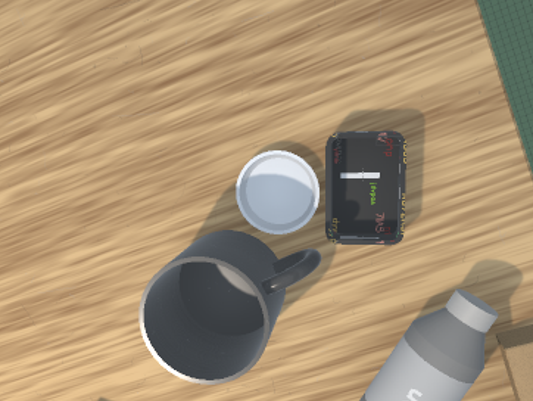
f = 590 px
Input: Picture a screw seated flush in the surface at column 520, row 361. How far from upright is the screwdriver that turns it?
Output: Approximately 0 deg
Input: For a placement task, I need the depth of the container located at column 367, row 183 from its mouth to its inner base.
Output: Approximately 2.0 cm
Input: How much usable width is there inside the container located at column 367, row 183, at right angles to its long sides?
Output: Approximately 4.4 cm
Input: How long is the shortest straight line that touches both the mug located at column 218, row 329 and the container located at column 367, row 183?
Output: Approximately 1.2 cm
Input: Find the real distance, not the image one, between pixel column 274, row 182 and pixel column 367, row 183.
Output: Approximately 6.4 cm
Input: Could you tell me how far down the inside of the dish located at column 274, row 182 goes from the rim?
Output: Approximately 0.8 cm
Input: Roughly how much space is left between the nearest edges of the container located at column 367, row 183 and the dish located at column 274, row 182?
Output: Approximately 0.5 cm
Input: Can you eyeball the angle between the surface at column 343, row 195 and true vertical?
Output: Approximately 90 deg
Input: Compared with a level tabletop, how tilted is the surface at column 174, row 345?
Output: Approximately 90 deg
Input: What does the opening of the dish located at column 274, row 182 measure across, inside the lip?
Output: Approximately 5.4 cm
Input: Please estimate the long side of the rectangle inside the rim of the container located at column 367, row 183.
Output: Approximately 6.7 cm
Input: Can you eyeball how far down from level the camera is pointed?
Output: Approximately 77 deg
